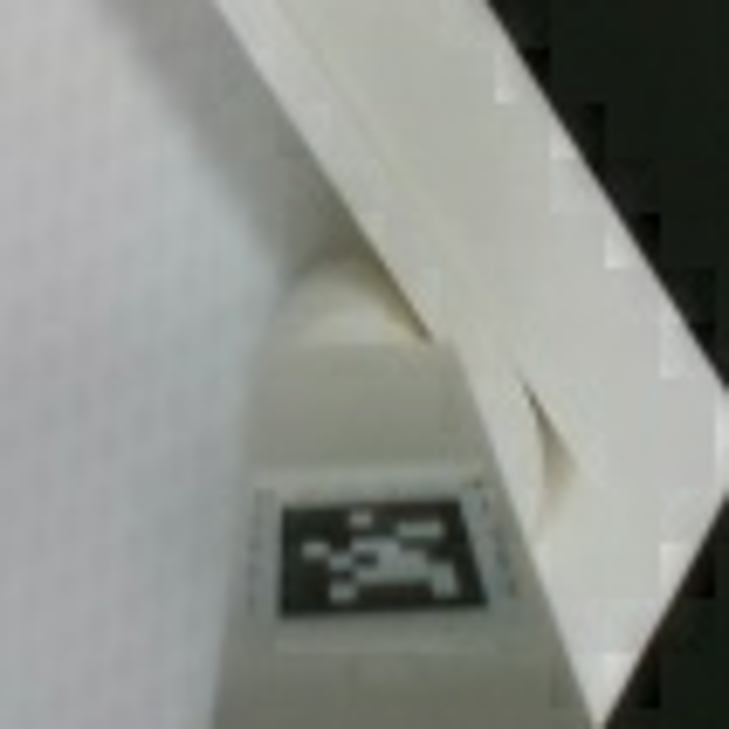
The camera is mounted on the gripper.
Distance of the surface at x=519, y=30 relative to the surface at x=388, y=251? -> 4.0 cm
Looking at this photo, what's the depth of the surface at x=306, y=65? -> 16.4 cm
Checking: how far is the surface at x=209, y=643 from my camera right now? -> 20.3 cm
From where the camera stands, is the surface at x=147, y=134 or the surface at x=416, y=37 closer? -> The surface at x=416, y=37
